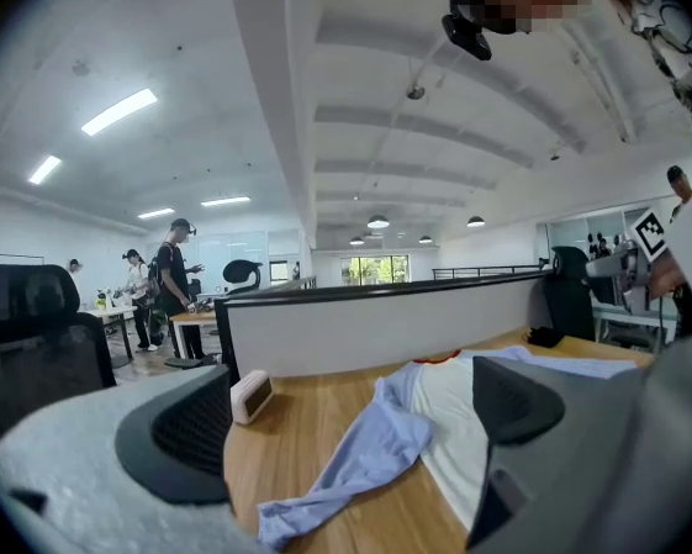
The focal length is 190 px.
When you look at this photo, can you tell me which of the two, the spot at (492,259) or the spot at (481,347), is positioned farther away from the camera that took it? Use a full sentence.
Comparing the spot at (481,347) and the spot at (492,259), the more distant object is the spot at (492,259).
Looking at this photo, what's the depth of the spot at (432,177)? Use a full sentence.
The distance between the camera and the spot at (432,177) comes out to 436 centimetres.
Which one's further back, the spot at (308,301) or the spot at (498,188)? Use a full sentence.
Of the spot at (308,301) and the spot at (498,188), the one sitting further away is the spot at (498,188).
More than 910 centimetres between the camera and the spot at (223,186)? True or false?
False
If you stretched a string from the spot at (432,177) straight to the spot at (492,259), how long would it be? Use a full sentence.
The distance of the spot at (432,177) from the spot at (492,259) is about 336 centimetres.
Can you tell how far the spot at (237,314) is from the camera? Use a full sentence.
As far as I can tell, the spot at (237,314) is 51 centimetres from the camera.
